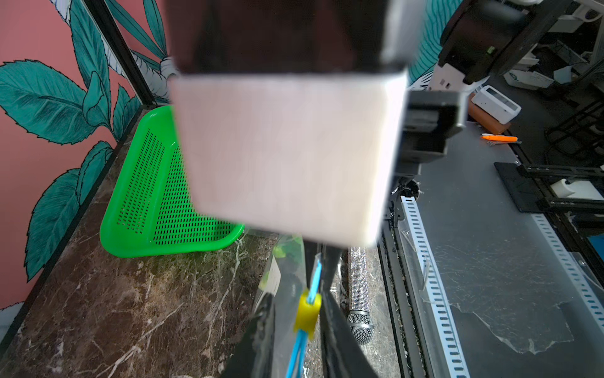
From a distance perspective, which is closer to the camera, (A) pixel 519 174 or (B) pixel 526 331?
(B) pixel 526 331

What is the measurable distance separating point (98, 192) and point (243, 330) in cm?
48.8

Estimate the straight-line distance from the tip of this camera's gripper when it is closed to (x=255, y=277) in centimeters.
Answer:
40.0

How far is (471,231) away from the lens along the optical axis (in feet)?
1.815

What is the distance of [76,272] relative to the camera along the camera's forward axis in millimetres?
438

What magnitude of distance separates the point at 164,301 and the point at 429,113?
526 millimetres

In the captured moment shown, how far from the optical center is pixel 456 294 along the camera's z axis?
0.470 meters

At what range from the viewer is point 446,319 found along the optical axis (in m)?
0.444

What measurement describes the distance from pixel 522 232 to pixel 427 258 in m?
0.296

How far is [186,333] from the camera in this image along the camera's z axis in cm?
40.0

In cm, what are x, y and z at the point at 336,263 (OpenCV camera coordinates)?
(2.1, 3.9, 11.1)

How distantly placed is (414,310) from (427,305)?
34 millimetres

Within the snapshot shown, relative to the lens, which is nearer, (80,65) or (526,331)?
(526,331)

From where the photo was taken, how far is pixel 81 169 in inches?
21.37

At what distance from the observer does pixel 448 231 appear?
550 mm

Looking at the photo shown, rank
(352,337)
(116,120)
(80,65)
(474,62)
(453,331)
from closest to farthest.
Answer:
(352,337), (474,62), (453,331), (80,65), (116,120)

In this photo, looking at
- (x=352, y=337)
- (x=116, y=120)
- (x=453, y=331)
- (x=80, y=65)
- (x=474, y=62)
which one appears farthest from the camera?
(x=116, y=120)

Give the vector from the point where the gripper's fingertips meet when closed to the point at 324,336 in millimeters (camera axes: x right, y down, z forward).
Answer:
(11, 5, -13)

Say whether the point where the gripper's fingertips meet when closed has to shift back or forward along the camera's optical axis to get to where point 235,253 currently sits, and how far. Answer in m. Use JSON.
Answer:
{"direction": "forward", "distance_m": 0.387}

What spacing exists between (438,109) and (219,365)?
1.593ft

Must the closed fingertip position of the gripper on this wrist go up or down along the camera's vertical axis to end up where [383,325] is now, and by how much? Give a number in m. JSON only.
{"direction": "down", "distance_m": 0.221}

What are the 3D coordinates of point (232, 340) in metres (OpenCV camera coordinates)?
(-0.120, 0.278, 0.399)

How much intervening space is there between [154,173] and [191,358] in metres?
0.398

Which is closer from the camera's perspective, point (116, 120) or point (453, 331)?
point (453, 331)

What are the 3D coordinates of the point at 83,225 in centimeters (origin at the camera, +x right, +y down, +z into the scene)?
(-49.5, 9.2, 49.1)

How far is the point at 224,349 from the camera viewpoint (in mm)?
391

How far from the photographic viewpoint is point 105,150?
61.2 centimetres
